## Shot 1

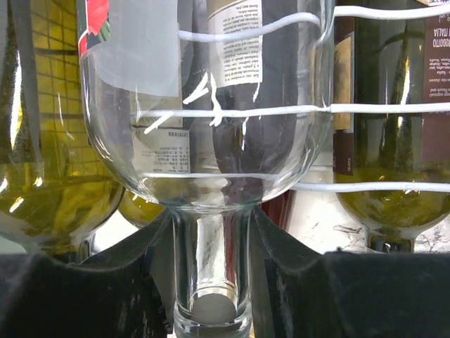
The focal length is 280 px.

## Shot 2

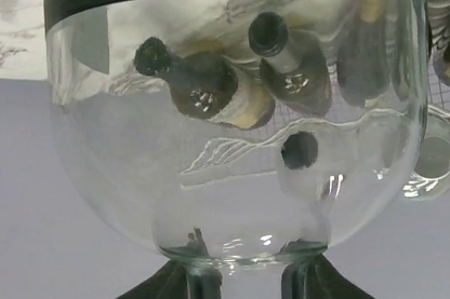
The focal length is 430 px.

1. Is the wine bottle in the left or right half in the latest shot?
right
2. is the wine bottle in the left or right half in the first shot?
left
